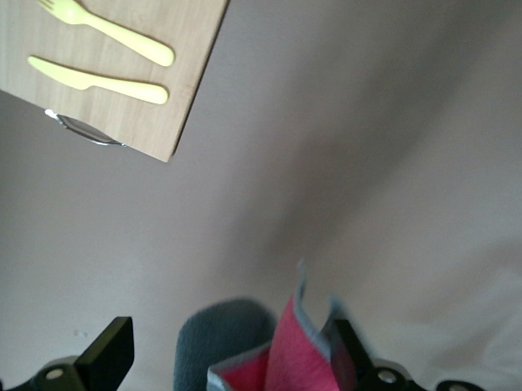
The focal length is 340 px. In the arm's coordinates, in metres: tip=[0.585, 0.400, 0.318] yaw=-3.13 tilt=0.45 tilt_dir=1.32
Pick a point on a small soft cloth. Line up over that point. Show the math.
Small soft cloth: at (284, 374)
Where the gripper would land: (276, 120)
Offset right in the image ≈ 0.026 m
Offset up in the image ≈ -0.019 m
Image right, in the arm's axes = (cos(yaw), sin(yaw)) = (cos(-3.13), sin(-3.13)) = (-1.000, -0.012)
Image up, in the arm's axes = (-sin(yaw), cos(yaw)) = (0.012, -1.000)
Move = offset right × image right + offset up × image up = 0.026 × (-1.000, -0.012) + (-0.019) × (0.012, -1.000) = (-0.026, 0.019) m
Goal = tip + move = (0.585, 0.400) + (-0.026, 0.019) = (0.559, 0.419) m
Length of the move = √((-0.026)² + 0.019²) = 0.032 m
Lined up before the move (within 0.02 m)? 0.032 ≥ 0.02, so no
